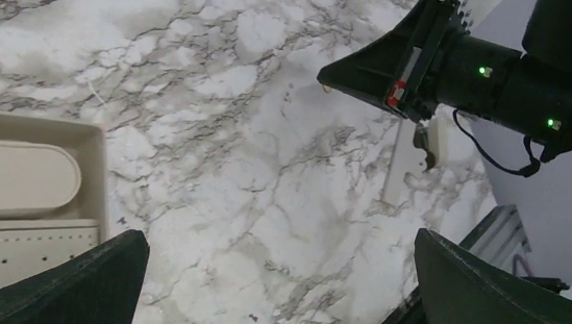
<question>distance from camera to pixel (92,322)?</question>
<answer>Approximately 10.9cm</answer>
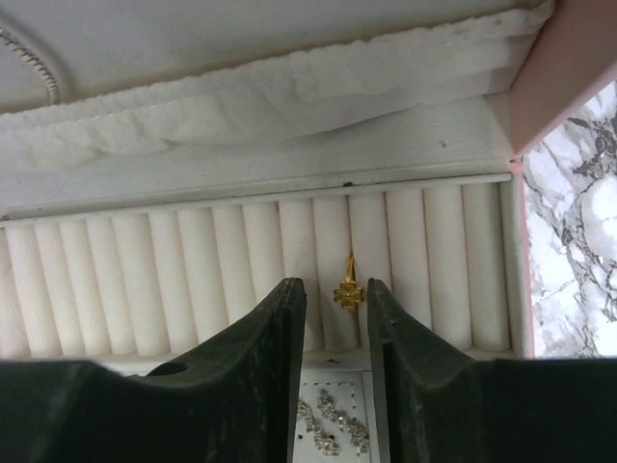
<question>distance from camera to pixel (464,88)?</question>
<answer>Approximately 11.0cm</answer>
